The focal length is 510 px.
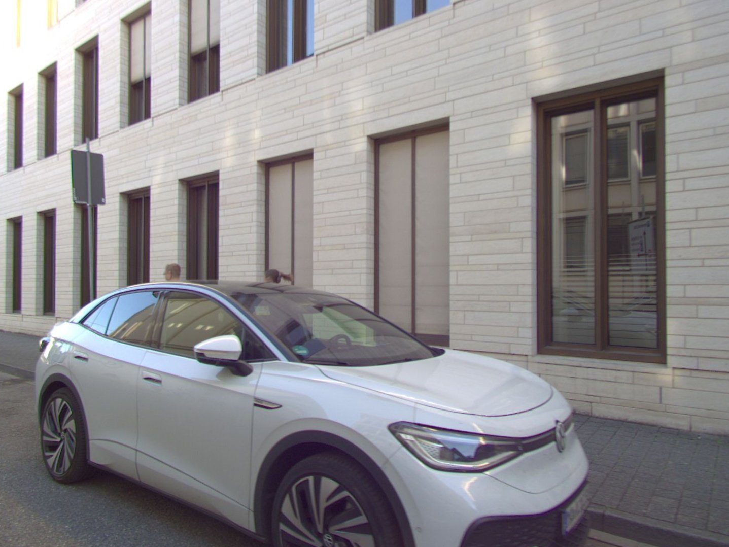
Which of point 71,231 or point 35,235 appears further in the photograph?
point 35,235

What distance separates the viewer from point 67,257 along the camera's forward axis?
518 inches

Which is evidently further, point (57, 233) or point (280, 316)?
point (57, 233)

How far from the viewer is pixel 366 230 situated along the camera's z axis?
7.56m

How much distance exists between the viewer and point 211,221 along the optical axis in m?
10.1

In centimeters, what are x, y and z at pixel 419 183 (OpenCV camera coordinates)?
(78, -124, 730)

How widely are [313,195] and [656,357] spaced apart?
5318 millimetres

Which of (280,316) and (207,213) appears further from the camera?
(207,213)

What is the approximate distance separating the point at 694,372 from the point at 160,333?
16.9 feet

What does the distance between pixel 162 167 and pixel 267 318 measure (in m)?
8.88

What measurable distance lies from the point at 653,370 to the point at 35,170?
16184mm

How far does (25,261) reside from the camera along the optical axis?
14820mm

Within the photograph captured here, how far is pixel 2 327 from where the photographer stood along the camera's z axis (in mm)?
15797

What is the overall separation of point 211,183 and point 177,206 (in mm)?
882

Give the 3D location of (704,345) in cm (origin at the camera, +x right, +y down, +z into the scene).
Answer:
(332, 69, 519)

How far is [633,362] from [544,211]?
1918 millimetres

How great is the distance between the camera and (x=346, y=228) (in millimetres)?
7733

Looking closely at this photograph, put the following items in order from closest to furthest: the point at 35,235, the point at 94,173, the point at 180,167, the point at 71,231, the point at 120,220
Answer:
the point at 94,173 < the point at 180,167 < the point at 120,220 < the point at 71,231 < the point at 35,235

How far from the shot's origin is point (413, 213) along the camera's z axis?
24.1ft

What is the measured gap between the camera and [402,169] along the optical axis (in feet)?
24.6

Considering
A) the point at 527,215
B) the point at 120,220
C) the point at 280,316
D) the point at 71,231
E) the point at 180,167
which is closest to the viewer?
the point at 280,316

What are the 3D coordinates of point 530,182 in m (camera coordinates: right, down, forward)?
(1.96, -1.05, 6.19)

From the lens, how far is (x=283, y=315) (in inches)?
120
